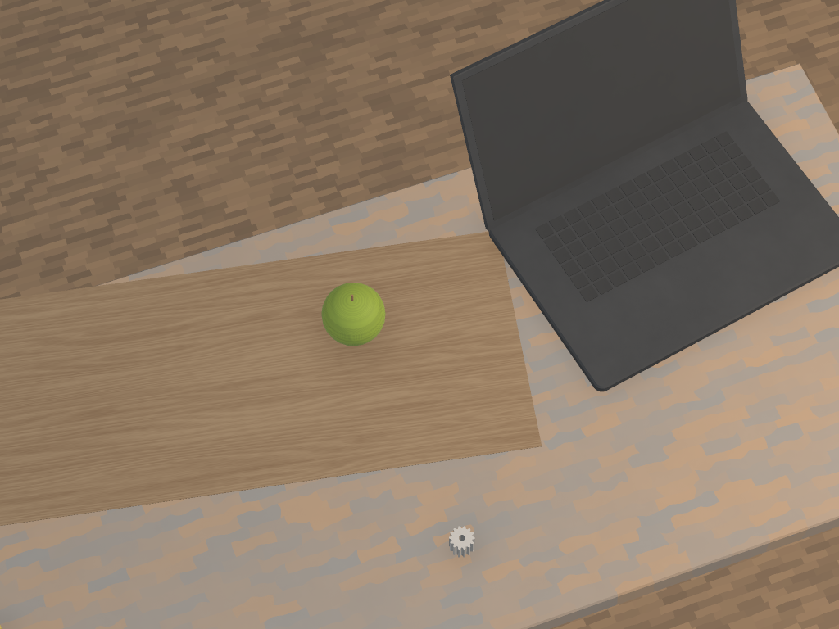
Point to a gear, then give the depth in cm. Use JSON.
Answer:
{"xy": [461, 541], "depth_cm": 227.4}

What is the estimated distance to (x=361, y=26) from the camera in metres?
3.547

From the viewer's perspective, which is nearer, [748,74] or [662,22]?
[662,22]

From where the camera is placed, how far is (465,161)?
3421mm

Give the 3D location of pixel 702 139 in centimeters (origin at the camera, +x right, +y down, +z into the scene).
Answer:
(33.1, -20.5, 252.3)

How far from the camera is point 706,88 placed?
250.8cm

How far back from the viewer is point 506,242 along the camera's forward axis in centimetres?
245.8

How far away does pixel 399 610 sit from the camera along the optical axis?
2.262 meters

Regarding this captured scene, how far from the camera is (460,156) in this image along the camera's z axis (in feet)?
11.240

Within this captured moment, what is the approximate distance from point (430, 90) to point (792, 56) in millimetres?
593

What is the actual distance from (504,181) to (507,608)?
490mm

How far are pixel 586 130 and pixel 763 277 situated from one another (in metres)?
0.260

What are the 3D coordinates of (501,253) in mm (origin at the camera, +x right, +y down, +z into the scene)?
(94, -70, 2461)

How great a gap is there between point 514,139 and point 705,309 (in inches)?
11.25

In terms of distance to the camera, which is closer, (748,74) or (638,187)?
(638,187)

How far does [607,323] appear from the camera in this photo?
7.900 feet

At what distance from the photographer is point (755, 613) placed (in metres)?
3.059

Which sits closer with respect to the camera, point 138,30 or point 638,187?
point 638,187
